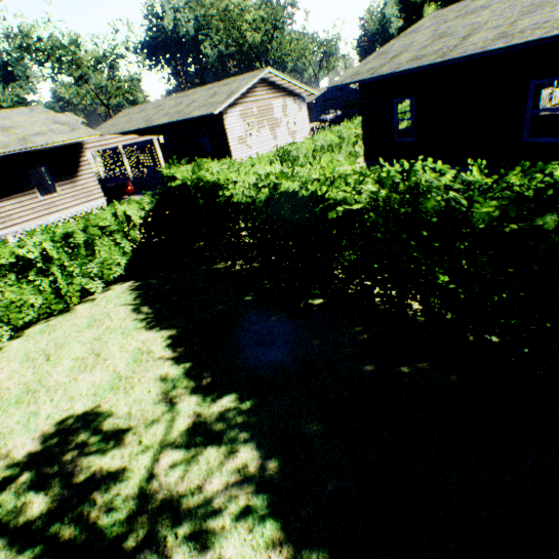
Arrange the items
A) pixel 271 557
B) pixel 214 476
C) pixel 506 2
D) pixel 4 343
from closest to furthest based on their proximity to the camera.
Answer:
1. pixel 271 557
2. pixel 214 476
3. pixel 4 343
4. pixel 506 2

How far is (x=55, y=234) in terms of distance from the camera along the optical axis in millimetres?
8763

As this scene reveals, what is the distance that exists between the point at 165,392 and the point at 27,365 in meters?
3.96

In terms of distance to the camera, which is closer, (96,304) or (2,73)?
(96,304)

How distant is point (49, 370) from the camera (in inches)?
284

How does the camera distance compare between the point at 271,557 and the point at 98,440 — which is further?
the point at 98,440

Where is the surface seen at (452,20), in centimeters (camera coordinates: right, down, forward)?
(668, -1001, 1211)

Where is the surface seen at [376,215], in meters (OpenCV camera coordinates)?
(1.32, -0.87, 4.38)

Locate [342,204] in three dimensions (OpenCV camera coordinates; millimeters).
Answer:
(1050, -1264, 5421)

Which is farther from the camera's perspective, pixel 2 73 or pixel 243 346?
pixel 2 73

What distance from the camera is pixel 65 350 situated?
7.81 metres

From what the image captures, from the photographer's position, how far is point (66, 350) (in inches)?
307

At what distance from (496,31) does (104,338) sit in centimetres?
1323

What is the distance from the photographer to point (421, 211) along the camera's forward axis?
4084mm

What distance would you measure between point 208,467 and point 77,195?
18649 mm

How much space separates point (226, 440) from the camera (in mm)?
4923

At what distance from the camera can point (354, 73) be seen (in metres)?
13.4

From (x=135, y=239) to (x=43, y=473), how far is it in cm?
723

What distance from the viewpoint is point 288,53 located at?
6900cm

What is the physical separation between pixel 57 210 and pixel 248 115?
1413 cm

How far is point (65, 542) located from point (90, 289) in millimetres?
7112

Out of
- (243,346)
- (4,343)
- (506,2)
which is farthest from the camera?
(506,2)

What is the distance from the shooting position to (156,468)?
475 centimetres
